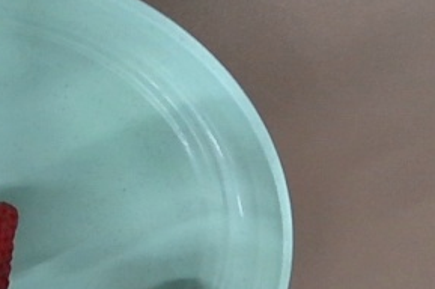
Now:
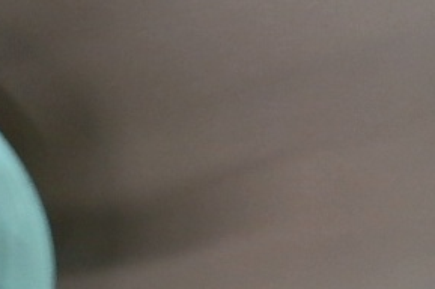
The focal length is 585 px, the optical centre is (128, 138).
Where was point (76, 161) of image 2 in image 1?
[286, 127]
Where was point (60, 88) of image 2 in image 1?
[276, 43]
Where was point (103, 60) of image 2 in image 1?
[322, 8]
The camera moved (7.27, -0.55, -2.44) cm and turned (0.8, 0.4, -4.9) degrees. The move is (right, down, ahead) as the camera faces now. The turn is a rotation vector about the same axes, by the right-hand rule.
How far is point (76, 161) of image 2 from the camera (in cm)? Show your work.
In image 1: (286, 127)
Lens distortion: small
With the camera's turn undone = (286, 127) rotated by (-0.8, -0.4, 4.9) degrees = (282, 149)
Parallax in x = 282 - 76 = 206 px
Pixels from centre = 282 - 128 = 154 px
Depth = (focal length * move right - pixels from centre * move ahead) / parallax = (585 * 7.27 - 154 * (-2.44)) / 206 = (4252.95 - (-375.76)) / 206 = 4628.71 / 206 = 22.5 cm
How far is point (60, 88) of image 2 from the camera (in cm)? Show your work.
In image 1: (276, 43)
Lens distortion: small
With the camera's turn undone = (276, 43) rotated by (-0.8, -0.4, 4.9) degrees = (279, 64)
Parallax in x = 279 - 60 = 219 px
Pixels from centre = 279 - 128 = 151 px
Depth = (focal length * move right - pixels from centre * move ahead) / parallax = (585 * 7.27 - 151 * (-2.44)) / 219 = (4252.95 - (-368.44)) / 219 = 4621.39 / 219 = 21.1 cm
